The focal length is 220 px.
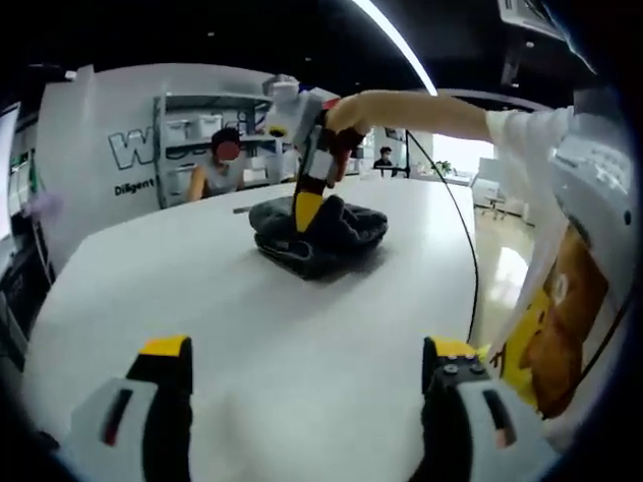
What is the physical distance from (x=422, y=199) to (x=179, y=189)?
2190mm

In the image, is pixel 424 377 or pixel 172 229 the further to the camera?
pixel 172 229

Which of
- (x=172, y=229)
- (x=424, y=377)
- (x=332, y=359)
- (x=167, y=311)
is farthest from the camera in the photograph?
(x=172, y=229)

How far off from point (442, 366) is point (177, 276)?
0.345m

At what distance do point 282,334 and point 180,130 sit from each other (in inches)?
99.32

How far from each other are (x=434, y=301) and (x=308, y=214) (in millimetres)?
188

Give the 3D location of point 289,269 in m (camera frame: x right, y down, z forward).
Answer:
(-0.046, 0.041, 0.302)

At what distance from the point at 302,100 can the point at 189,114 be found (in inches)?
120.15

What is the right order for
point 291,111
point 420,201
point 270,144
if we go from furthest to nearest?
point 270,144
point 420,201
point 291,111

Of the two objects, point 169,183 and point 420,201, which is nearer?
point 420,201

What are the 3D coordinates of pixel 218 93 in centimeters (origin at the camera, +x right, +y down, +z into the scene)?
(-126.2, -183.2, 195.8)

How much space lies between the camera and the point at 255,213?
0.332 m

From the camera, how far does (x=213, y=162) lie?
1.487 metres

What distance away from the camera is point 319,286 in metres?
0.259

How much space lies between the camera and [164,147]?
5.278 feet

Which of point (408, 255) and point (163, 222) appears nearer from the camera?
point (408, 255)

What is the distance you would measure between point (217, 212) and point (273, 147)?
10.363 ft

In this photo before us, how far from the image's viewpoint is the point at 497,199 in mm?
3926

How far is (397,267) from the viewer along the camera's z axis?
0.297m

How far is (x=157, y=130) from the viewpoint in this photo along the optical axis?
6.120ft

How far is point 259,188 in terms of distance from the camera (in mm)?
1216

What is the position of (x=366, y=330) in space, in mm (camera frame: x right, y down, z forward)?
(42, 84, 185)

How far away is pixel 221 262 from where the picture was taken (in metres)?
0.322
